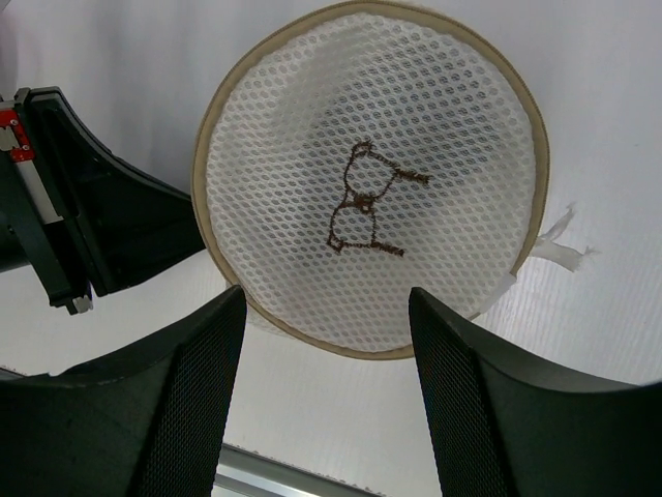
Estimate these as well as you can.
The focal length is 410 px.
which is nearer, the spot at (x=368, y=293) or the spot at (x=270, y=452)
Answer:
The spot at (x=368, y=293)
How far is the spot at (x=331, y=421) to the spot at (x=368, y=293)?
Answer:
12.8 centimeters
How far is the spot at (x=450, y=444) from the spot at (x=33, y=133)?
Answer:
18.9 centimeters
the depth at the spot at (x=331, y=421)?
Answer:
27.6 centimeters
